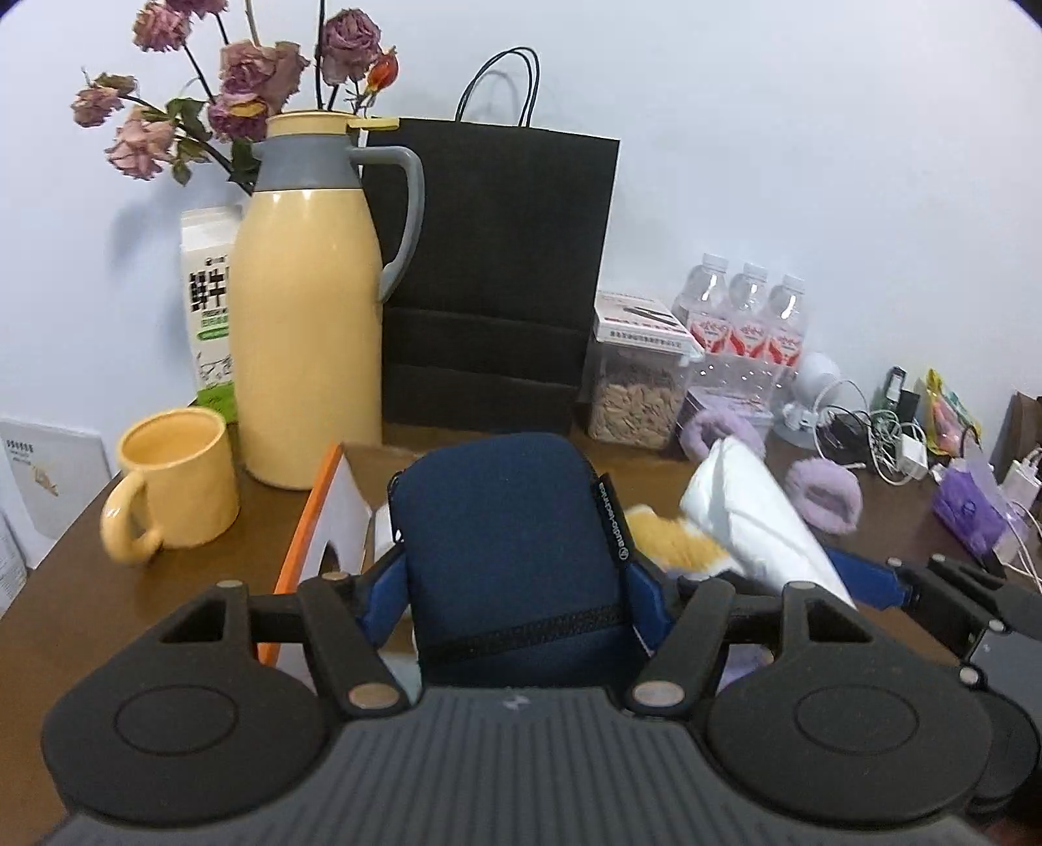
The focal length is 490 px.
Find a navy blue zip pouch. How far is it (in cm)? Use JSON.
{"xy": [508, 547], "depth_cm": 13.1}
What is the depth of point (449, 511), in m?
0.137
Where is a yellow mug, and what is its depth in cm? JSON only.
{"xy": [173, 485], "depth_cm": 28.0}
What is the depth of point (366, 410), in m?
0.412
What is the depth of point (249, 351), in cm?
34.1
